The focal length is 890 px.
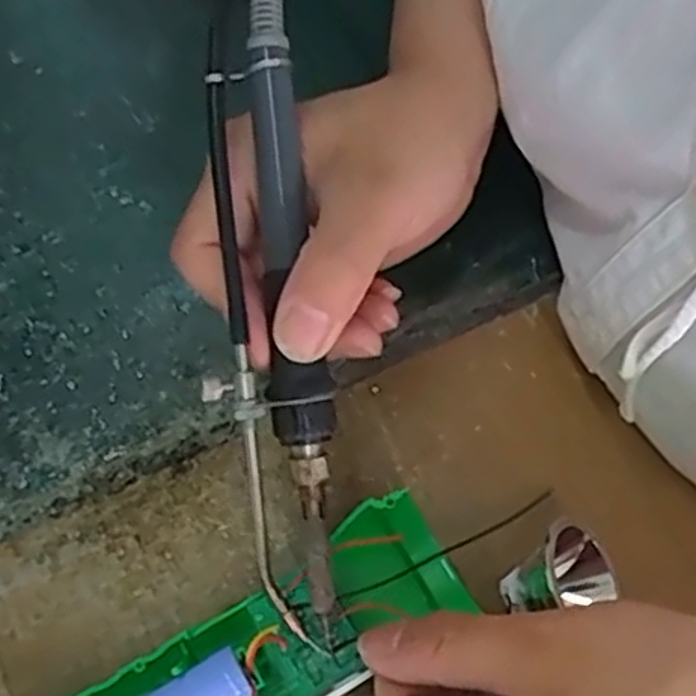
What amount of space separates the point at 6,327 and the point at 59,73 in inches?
4.53

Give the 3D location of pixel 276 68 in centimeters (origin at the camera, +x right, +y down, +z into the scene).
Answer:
(-2.1, -8.0, 25.9)

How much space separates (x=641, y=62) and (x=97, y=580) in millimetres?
237

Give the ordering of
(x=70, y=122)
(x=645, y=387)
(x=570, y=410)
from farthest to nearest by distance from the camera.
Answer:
(x=70, y=122) > (x=570, y=410) > (x=645, y=387)

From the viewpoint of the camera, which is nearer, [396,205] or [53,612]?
[396,205]

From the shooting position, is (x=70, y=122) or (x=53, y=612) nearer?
(x=53, y=612)

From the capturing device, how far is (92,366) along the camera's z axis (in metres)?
0.338

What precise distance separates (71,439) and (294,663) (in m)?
0.122

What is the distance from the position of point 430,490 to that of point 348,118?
0.131 m

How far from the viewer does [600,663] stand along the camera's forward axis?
222 millimetres

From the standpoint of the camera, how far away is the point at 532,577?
0.286 m

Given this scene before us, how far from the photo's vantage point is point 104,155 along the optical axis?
0.366 m

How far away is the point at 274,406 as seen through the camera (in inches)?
10.14

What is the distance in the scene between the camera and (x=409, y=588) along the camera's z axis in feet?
0.932

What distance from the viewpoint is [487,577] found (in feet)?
0.997

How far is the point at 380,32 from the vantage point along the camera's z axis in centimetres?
39.6

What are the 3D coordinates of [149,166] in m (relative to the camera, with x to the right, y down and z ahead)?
(-0.081, -0.074, 0.366)

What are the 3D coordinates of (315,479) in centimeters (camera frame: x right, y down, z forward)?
(-1.0, 4.0, 26.4)

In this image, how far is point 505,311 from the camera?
1.110ft

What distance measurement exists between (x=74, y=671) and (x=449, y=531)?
0.452ft

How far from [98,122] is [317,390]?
0.593 ft

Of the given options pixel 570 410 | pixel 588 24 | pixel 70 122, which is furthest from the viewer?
pixel 70 122

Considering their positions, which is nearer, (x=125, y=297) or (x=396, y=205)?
(x=396, y=205)
